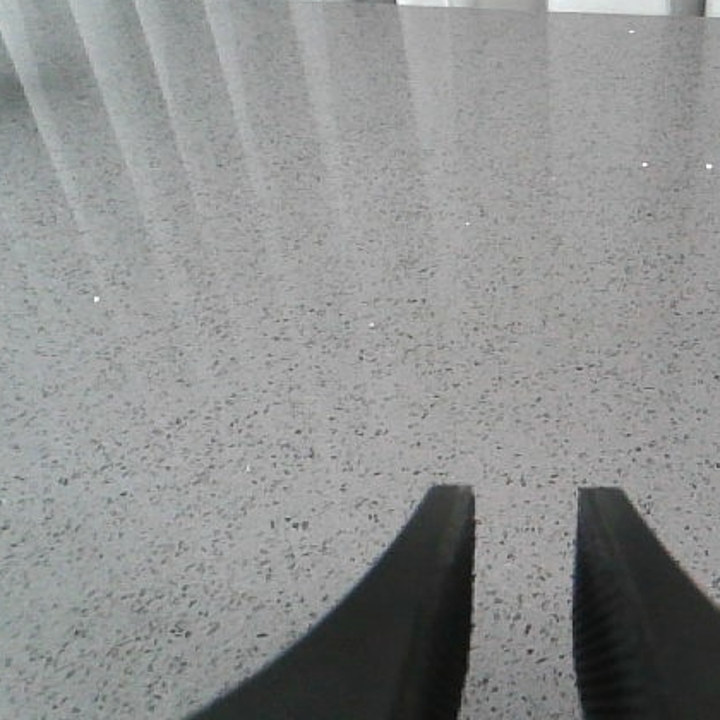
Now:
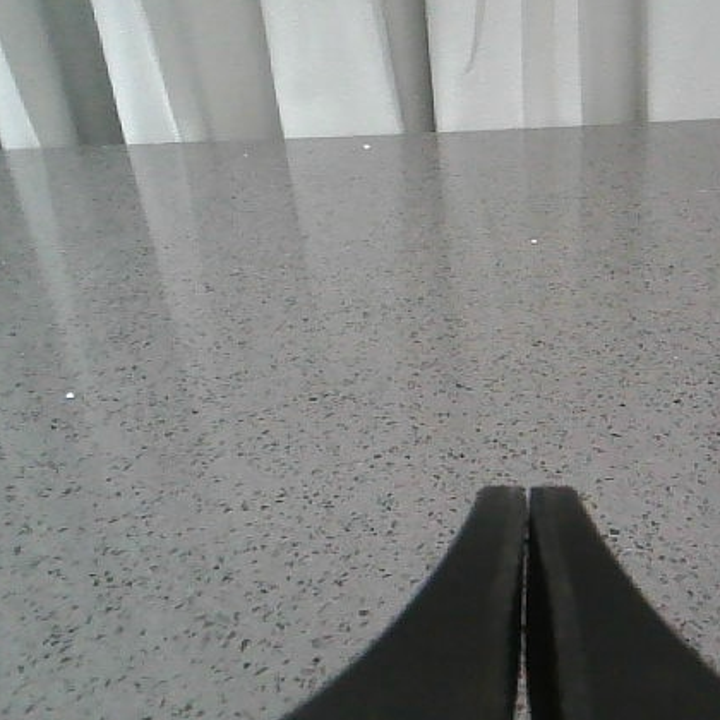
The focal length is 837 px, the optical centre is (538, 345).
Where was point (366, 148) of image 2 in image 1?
[630, 29]
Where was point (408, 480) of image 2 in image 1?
[670, 478]
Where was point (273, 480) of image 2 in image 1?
[550, 453]
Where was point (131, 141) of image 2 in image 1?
[402, 1]
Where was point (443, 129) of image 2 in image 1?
[713, 14]
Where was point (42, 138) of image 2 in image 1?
out of view
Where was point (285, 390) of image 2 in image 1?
[557, 349]
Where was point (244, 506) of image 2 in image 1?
[526, 476]
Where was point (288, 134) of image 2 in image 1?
[552, 7]
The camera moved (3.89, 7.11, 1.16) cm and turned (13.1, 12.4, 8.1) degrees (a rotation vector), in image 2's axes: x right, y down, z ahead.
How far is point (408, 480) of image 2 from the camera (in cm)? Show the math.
Match in image 1: (670, 478)
Lens distortion: small
Corrected for the turn = (670, 478) rotated by (-13.1, -12.4, -8.1) degrees = (522, 674)
Disparity in y = 674 - 480 = 194 px
Pixels from centre = 674 - 345 = 329 px
Depth = (focal length × move down - pixels from centre × move ahead) / disparity = (837 × 7.11 - 329 × 1.16) / 194 = (5951.07 - 381.64) / 194 = 5569.43 / 194 = 28.7 cm
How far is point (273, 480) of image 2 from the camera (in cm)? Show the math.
Match in image 1: (550, 453)
Lens distortion: small
Corrected for the turn = (550, 453) rotated by (-13.1, -12.4, -8.1) degrees = (392, 672)
Disparity in y = 672 - 480 = 192 px
Pixels from centre = 672 - 345 = 327 px
Depth = (focal length × move down - pixels from centre × move ahead) / disparity = (837 × 7.11 - 327 × 1.16) / 192 = (5951.07 - 379.32) / 192 = 5571.75 / 192 = 29.0 cm
